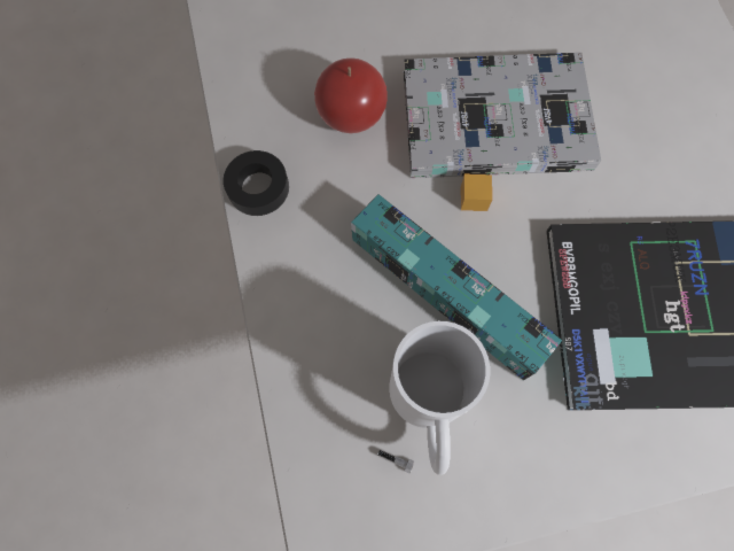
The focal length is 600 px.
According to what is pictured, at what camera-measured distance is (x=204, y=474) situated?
107.2 centimetres

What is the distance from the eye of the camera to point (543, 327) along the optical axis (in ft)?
1.589

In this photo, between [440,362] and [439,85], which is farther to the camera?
[439,85]

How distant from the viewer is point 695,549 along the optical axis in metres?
1.026

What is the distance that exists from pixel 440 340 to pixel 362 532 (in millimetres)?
167

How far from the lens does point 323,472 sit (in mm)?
493

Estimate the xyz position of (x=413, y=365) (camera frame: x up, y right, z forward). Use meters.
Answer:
(-0.078, 0.040, 0.515)

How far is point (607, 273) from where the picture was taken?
527 mm

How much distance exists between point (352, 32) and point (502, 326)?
0.354 m

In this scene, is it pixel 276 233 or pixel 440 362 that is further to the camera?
pixel 276 233

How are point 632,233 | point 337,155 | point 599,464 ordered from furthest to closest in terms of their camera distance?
point 337,155, point 632,233, point 599,464

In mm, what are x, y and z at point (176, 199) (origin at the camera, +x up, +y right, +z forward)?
(159, -398, 1241)

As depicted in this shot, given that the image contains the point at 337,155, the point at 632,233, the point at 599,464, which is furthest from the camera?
the point at 337,155

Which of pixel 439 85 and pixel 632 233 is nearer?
pixel 632 233

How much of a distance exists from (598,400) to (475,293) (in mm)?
134

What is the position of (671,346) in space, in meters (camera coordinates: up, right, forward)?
(-0.060, 0.258, 0.506)

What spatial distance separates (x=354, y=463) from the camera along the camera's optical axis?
0.495 meters

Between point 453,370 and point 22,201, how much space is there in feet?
3.619

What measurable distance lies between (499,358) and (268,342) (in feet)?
0.662

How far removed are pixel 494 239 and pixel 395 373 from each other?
204mm

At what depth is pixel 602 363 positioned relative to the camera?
50.2cm

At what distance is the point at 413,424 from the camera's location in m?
0.496

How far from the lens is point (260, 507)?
1053 mm
